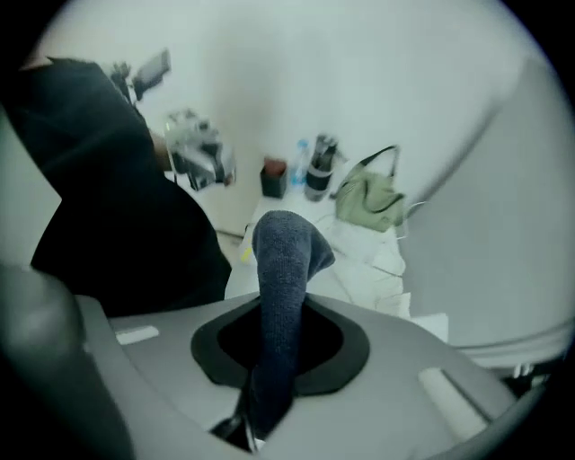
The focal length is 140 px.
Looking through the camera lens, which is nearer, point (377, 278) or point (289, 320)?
point (289, 320)

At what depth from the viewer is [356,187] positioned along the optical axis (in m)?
0.413

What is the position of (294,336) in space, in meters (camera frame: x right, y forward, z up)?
(0.005, 0.069, -0.065)

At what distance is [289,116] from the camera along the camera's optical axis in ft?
1.214

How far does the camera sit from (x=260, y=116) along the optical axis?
38.3cm

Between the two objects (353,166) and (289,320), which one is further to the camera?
(353,166)

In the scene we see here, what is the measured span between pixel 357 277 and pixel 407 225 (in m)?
0.305

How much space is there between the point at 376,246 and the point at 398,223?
0.164 metres

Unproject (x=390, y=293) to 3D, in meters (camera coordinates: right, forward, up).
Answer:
(0.356, 0.374, -0.222)

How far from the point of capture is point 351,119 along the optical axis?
33.4 centimetres

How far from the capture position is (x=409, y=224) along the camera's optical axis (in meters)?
0.434

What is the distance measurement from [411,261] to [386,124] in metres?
0.481

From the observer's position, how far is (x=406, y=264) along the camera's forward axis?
39.0 cm

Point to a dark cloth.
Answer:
[283,288]

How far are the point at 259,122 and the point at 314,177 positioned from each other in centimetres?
27.9

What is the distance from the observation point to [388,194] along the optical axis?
385 mm

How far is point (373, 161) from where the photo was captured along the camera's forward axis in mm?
416

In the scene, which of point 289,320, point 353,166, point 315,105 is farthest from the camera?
point 353,166
